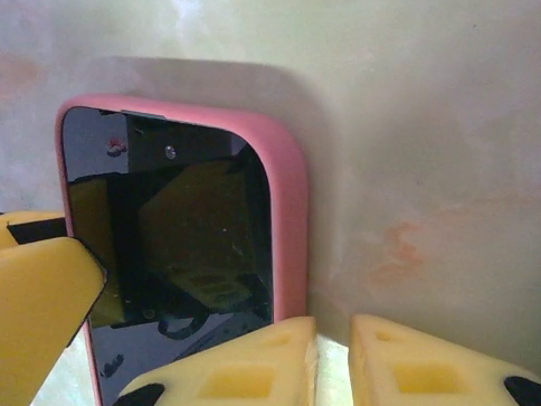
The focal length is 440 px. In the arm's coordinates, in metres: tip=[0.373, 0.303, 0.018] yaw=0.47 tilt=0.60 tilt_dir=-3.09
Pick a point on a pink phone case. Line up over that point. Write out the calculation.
Pink phone case: pixel (271, 140)
Going straight down, the gripper lands at: (340, 326)
Gap right in the image ≈ -0.009 m
Gap up in the image ≈ 0.043 m
Image right, in the arm's axes = (cos(yaw), sin(yaw)) = (cos(0.47), sin(0.47)) = (0.892, 0.453)
Image up, in the arm's axes = (-sin(yaw), cos(yaw)) = (-0.453, 0.892)
Move = gap right × image right + gap up × image up = -0.009 × (0.892, 0.453) + 0.043 × (-0.453, 0.892) = (-0.028, 0.034) m
New position = tip + move = (0.373, 0.303) + (-0.028, 0.034) = (0.345, 0.337) m
Distance to move = √((-0.028)² + 0.034²) = 0.044 m
Lined up before the move (within 0.02 m)? 0.044 ≥ 0.02, so no
